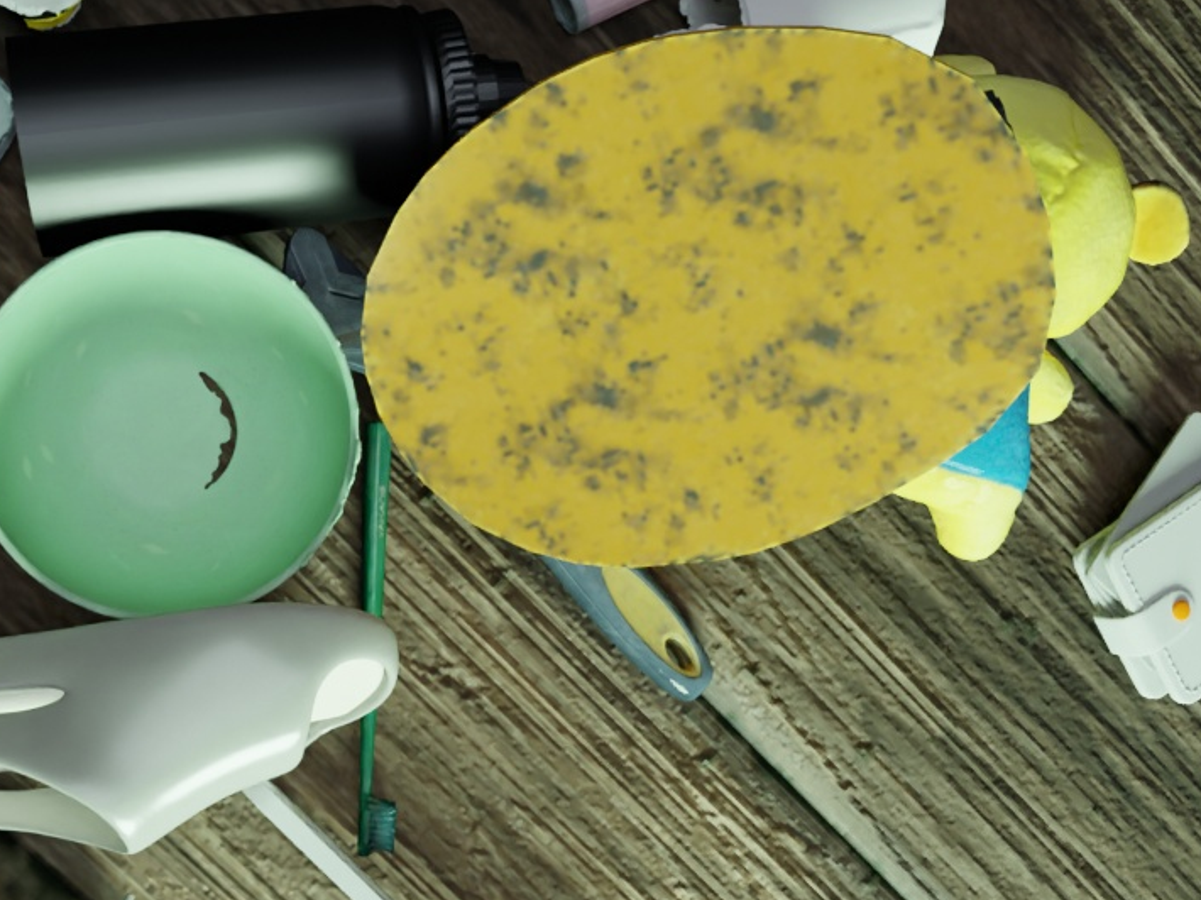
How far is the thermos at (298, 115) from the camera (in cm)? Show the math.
Edges: (15, 144), (528, 85)
Real size across the line of sight ≈ 21.1 cm
Size in the image = √((528 - 15)² + (144 - 85)²) = 516 px
Focal length ≈ 1550 px
Distance = focal length · real size / size in the image = 1550 · 21.1 / 516 = 63.4 cm
